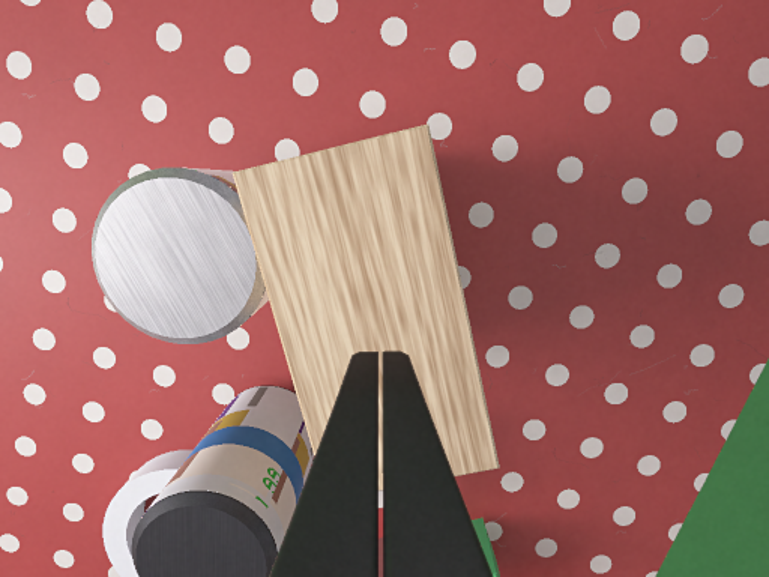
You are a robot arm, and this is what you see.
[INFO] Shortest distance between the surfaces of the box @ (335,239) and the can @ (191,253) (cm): 1.0 centimetres
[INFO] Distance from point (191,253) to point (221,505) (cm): 10.8 centimetres
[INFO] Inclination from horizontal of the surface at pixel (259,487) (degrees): 90 deg
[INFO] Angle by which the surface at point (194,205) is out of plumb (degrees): 90 deg
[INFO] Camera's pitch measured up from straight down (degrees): 12 deg
